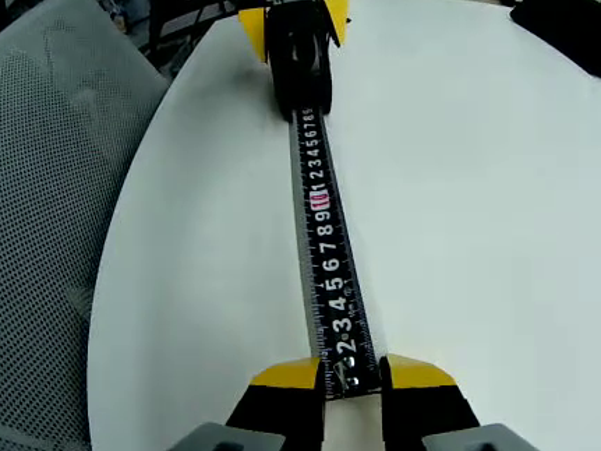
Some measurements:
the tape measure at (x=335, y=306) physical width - 2.7 cm
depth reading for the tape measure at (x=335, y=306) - 12.9 cm
